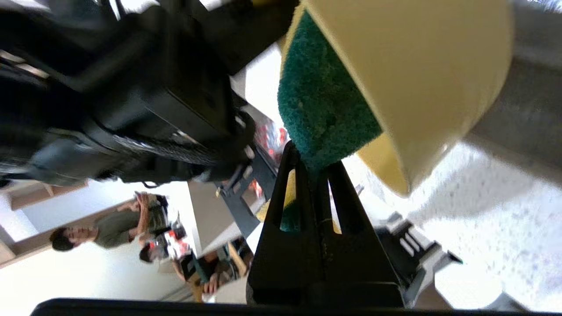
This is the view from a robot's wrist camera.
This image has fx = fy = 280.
Out of the point at (200, 26) and the point at (484, 198), the one further from the camera is the point at (484, 198).
In this image, the depth of the point at (531, 264) is roughly 19.3 centimetres.
Looking through the camera, the point at (214, 31) is about 15.8 centimetres away.
Measured from the camera, the closer of the point at (509, 158) and the point at (260, 78) is the point at (509, 158).
In camera coordinates, the point at (518, 174) has a depth of 18.0 centimetres.
